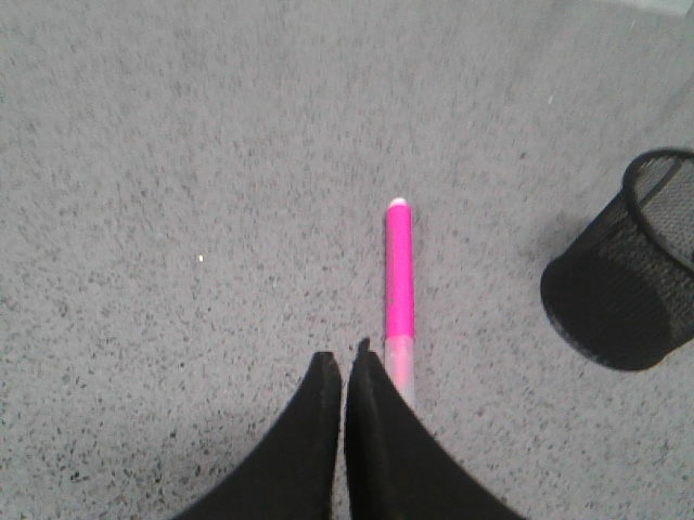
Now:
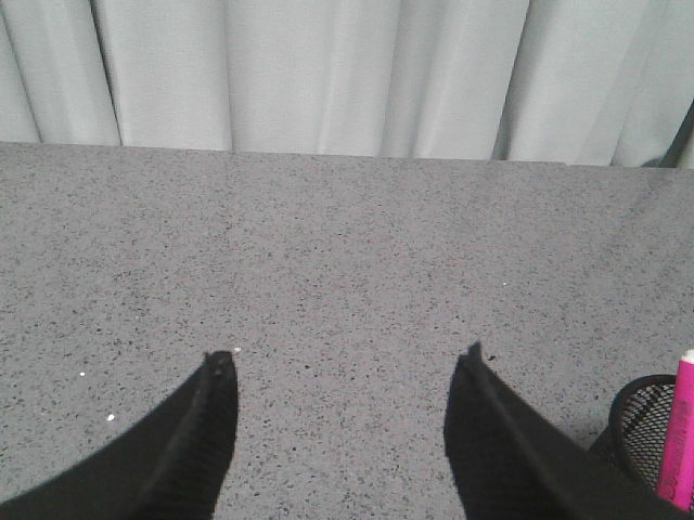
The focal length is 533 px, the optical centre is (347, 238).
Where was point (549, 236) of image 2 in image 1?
[607, 62]
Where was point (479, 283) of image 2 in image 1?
[526, 91]
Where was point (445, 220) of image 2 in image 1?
[503, 31]
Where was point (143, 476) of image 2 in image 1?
on the gripper
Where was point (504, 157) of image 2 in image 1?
out of view
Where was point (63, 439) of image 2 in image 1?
[130, 146]
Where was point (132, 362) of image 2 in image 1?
[191, 100]
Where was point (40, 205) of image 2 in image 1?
out of view
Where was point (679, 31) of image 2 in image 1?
out of view
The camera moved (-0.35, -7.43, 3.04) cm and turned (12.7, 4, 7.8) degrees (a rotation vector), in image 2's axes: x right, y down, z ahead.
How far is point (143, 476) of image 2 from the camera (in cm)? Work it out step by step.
Match in image 1: it moves with the camera, so can't triangulate
Estimated depth ~ 6.8 cm
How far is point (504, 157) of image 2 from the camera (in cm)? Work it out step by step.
Match in image 1: out of view, so can't triangulate
Estimated depth ~ 62.9 cm
